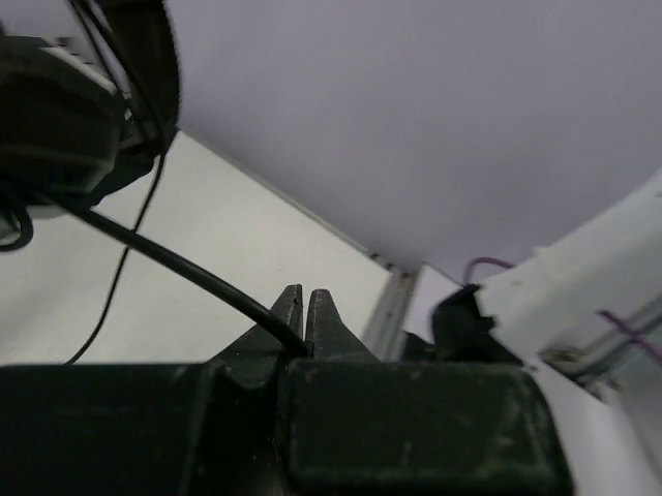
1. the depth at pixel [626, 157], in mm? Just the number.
525
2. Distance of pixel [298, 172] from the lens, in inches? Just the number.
27.0
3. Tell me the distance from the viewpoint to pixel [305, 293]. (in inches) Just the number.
19.8
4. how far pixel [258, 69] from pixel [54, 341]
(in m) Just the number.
0.494
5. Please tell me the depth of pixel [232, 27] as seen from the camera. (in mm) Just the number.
626
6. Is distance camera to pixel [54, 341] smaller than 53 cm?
Yes
